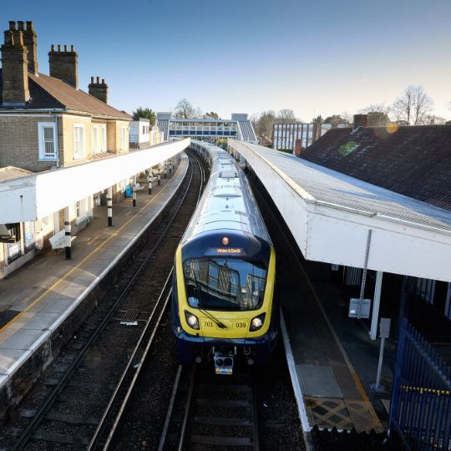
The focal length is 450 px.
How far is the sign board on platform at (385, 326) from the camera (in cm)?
784.8
